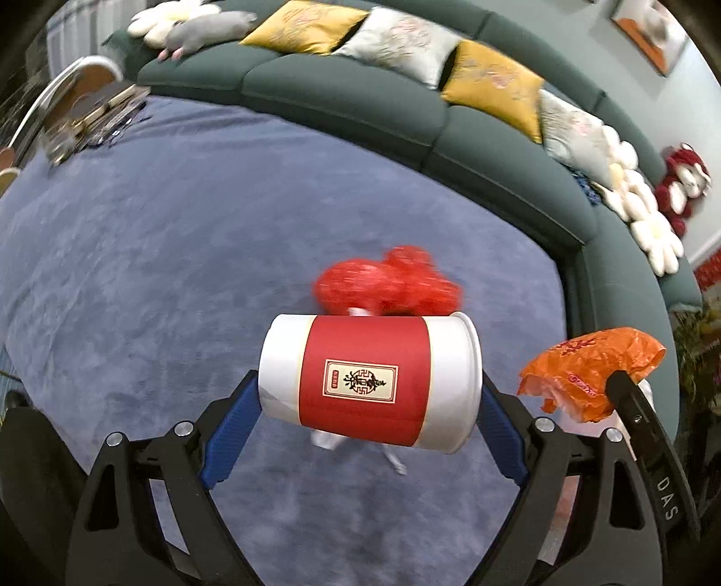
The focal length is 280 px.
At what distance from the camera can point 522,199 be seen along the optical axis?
2.537 feet

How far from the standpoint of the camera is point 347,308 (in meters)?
0.225

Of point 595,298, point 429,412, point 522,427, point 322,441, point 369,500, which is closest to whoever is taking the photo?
point 522,427

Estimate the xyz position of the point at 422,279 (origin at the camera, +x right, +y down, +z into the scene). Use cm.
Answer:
(5.4, -1.1, 24.0)

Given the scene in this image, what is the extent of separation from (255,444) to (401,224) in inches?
12.41

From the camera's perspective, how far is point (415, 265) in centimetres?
24.1

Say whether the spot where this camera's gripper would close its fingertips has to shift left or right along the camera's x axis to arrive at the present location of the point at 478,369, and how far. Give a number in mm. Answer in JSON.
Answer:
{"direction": "right", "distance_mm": 45}

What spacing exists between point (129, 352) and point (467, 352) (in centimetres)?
29.3

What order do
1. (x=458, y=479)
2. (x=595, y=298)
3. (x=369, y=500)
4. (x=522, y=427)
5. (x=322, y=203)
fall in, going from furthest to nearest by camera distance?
1. (x=595, y=298)
2. (x=322, y=203)
3. (x=458, y=479)
4. (x=369, y=500)
5. (x=522, y=427)

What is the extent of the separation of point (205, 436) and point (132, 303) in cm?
25.1

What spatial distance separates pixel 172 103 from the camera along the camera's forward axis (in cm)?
39.9

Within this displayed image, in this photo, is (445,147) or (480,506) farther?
(445,147)

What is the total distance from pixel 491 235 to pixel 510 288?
0.317ft

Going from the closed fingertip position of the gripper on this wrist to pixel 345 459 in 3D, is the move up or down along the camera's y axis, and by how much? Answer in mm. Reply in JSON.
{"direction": "down", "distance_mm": 114}

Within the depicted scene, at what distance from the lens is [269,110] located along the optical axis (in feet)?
2.517

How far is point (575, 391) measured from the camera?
0.126m

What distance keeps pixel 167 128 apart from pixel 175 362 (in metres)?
0.438

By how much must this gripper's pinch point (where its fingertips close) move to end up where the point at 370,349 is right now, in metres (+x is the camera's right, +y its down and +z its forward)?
(0.004, -0.013, -0.026)

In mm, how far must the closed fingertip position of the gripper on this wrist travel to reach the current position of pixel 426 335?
39

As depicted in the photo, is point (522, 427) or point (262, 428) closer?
point (522, 427)

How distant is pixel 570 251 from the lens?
0.845m

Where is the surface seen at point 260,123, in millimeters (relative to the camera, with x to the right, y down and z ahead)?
(-183, -306, 409)

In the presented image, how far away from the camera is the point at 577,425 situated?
10.09 inches

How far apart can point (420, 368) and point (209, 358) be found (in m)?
0.210

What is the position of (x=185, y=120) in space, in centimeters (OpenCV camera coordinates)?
(-33.3, -32.8, 37.1)

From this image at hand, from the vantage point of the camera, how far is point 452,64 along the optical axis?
831mm

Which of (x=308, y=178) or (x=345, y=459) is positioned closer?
(x=345, y=459)
